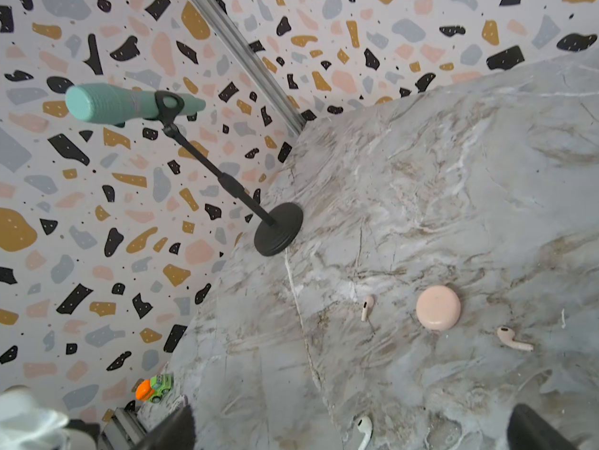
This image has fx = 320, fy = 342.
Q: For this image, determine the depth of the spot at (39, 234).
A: 0.610 m
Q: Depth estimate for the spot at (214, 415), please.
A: 0.489 m
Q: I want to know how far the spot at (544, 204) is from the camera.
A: 0.332 m
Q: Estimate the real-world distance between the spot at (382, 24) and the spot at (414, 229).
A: 0.383 m
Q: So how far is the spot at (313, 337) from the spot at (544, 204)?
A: 0.334 m
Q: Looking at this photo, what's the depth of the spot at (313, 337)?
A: 0.449 m
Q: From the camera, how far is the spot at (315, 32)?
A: 0.677 m
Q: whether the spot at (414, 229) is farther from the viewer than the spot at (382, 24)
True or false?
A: False
